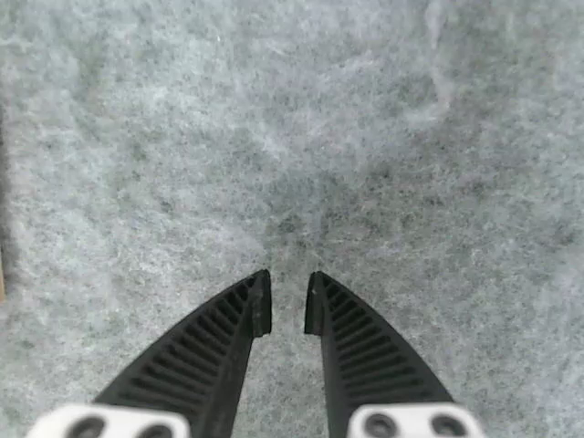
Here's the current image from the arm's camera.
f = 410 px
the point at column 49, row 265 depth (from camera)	134 mm.
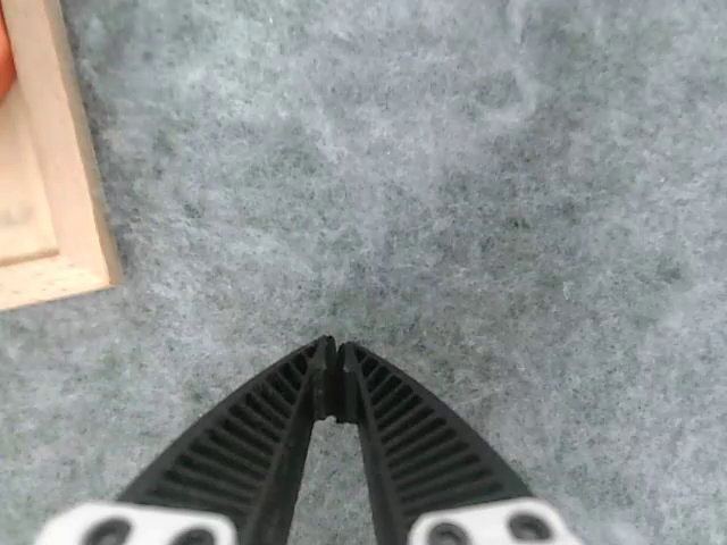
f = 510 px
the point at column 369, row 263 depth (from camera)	137 mm.
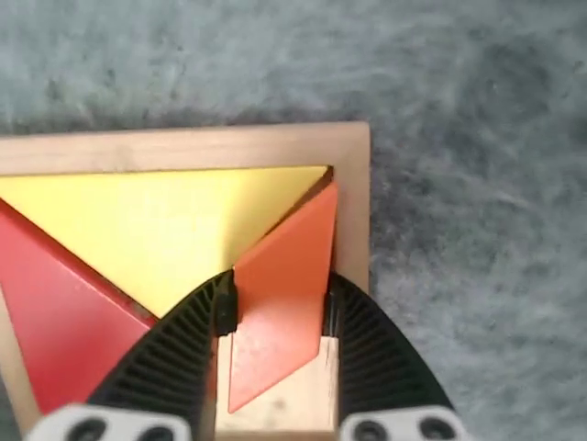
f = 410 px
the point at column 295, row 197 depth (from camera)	121 mm.
